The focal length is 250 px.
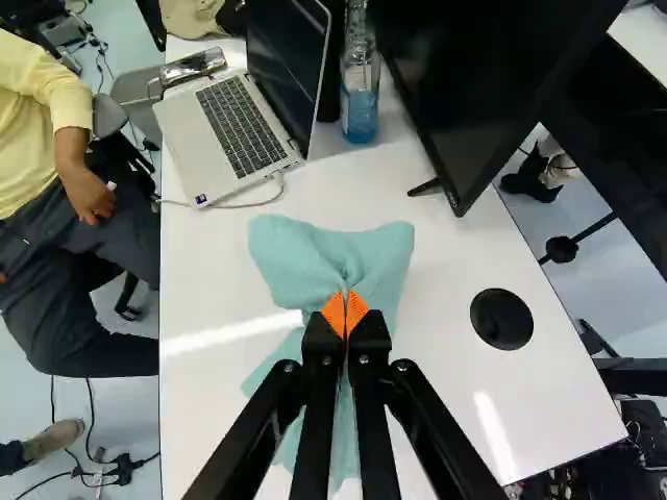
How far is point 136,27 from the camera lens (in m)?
2.092

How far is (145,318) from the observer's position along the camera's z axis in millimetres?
1170

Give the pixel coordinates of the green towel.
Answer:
[334, 260]

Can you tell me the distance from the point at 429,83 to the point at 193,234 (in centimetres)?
45.3

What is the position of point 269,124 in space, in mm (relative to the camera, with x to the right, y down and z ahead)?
(-151, -278, 507)

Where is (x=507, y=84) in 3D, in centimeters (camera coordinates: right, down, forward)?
(15.7, -16.8, 23.4)

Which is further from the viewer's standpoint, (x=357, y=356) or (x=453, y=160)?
(x=453, y=160)

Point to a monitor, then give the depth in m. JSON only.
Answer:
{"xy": [469, 83], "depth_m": 0.286}

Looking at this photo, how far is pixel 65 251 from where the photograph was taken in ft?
2.216

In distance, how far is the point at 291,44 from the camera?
39.2 cm

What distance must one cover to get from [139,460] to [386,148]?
1449 millimetres

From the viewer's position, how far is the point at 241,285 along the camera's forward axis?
0.394 meters

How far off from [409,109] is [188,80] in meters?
0.524

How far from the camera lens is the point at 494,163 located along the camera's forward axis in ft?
0.910

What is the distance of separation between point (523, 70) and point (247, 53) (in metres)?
0.580

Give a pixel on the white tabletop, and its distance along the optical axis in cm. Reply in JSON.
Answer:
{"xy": [224, 417], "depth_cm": 32.7}

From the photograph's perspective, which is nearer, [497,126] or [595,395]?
[497,126]

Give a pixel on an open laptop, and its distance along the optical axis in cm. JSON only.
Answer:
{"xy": [245, 125], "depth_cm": 50.8}

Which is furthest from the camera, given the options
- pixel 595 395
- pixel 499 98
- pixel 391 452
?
pixel 595 395

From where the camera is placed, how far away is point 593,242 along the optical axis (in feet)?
3.991

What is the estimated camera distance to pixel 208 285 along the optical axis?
395mm
